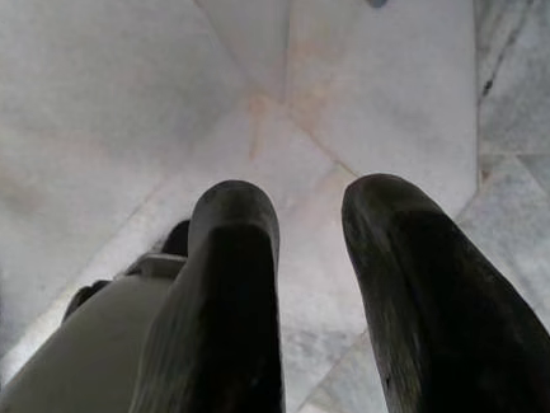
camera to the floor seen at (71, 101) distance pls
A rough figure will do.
The distance between the camera and the floor seen at (71, 101) comes out to 62cm.
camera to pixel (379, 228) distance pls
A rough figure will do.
The distance between the camera and pixel (379, 228) comes out to 8cm.
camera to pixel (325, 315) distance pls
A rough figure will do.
The distance between the camera and pixel (325, 315) comes out to 66cm.
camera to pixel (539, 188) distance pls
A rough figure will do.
The distance between the camera and pixel (539, 188) comes out to 70cm.
